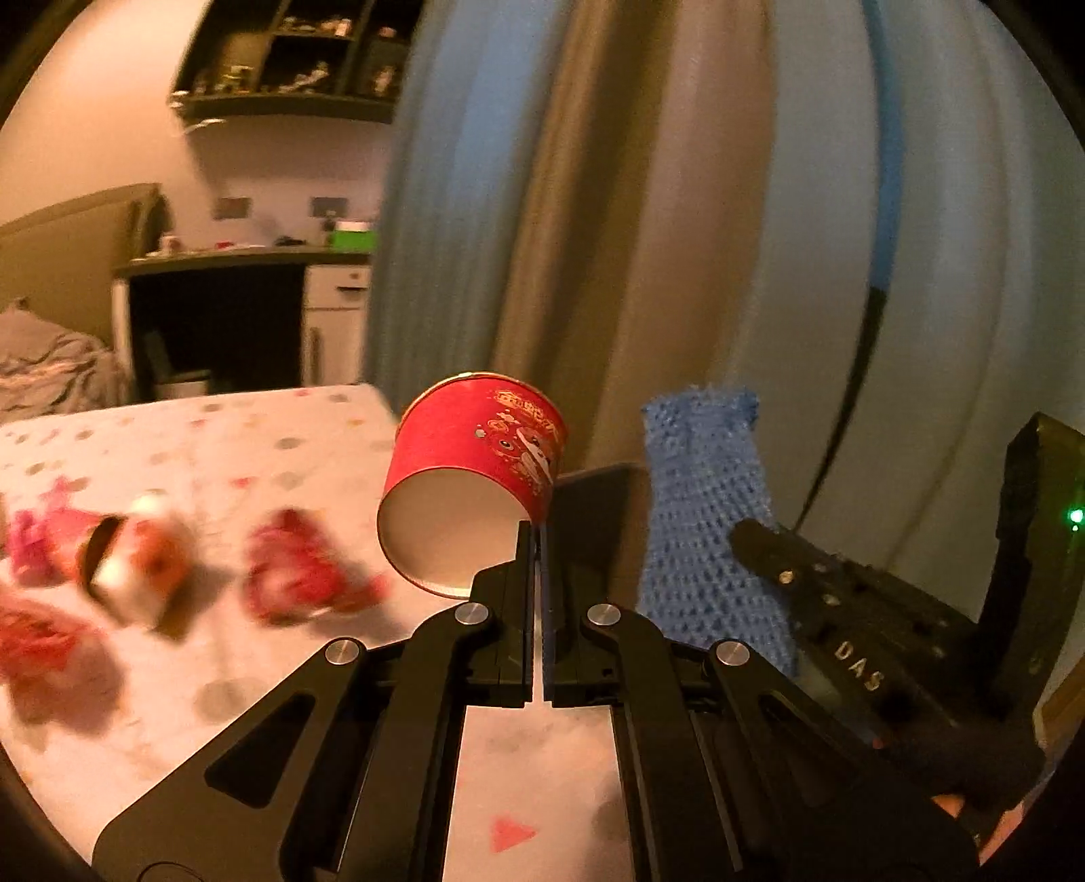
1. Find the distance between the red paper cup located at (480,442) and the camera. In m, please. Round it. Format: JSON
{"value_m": 0.14}
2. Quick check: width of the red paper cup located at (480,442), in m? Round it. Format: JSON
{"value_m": 0.05}
